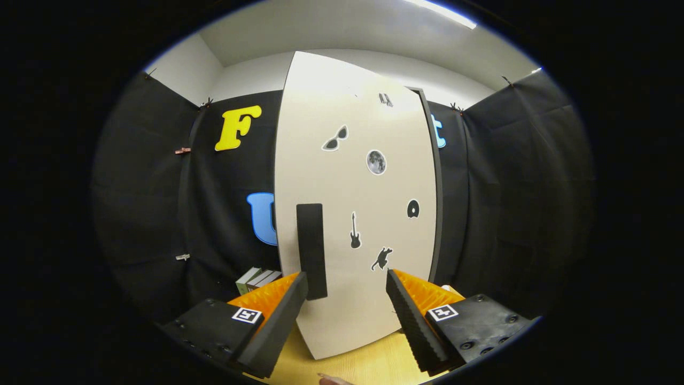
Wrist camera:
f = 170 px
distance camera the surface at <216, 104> 753mm
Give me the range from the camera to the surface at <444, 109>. 1031mm
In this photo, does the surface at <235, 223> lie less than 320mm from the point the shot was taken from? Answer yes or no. No
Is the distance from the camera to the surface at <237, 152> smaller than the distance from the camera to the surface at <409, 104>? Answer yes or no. No
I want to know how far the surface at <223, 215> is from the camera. 768mm
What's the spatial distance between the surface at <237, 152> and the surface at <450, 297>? 1035mm
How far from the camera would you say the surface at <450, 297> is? 83mm
